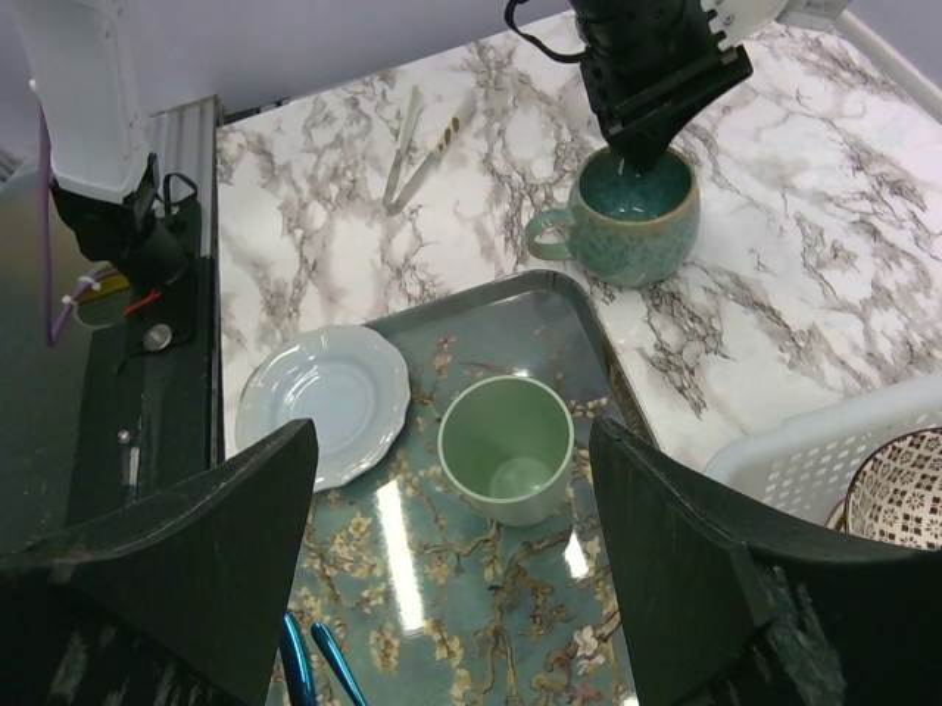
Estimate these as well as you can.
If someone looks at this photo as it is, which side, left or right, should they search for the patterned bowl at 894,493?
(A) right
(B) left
(A) right
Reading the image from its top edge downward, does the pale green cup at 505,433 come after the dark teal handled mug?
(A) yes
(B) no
(A) yes
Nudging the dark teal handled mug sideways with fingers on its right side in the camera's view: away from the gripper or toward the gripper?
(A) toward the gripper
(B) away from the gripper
(A) toward the gripper
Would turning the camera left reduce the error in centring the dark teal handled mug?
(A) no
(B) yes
(A) no
